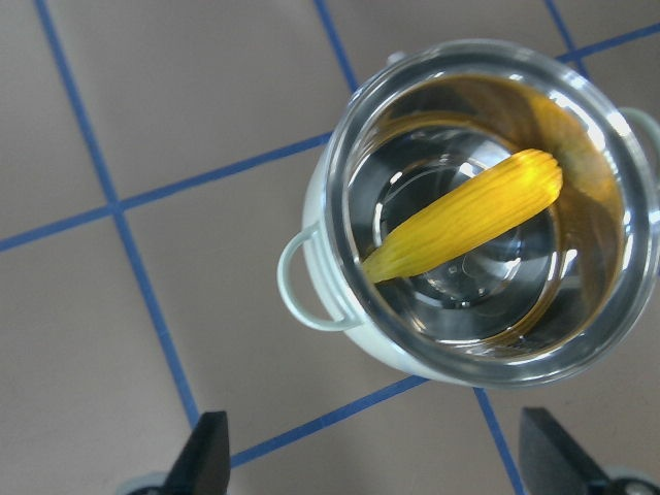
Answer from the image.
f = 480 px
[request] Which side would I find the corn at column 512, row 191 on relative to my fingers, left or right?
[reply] Right, judging by the image.
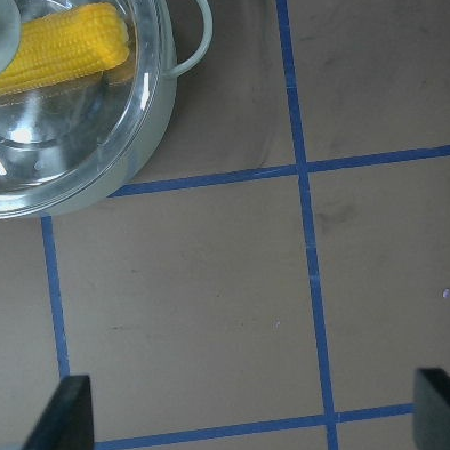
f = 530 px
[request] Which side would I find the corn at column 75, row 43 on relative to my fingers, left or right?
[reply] Left, judging by the image.
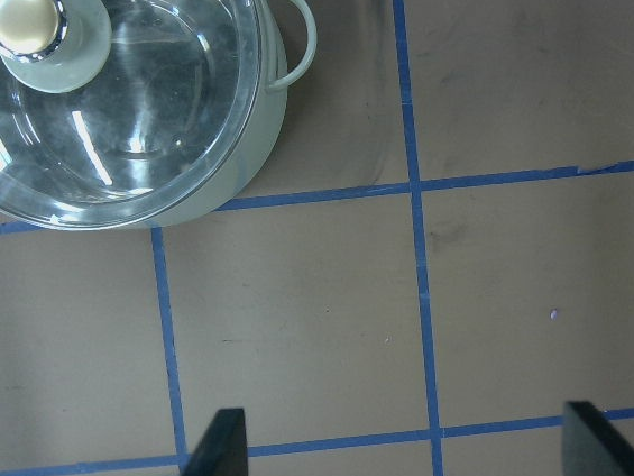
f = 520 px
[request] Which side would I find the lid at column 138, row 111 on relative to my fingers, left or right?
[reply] Left, judging by the image.
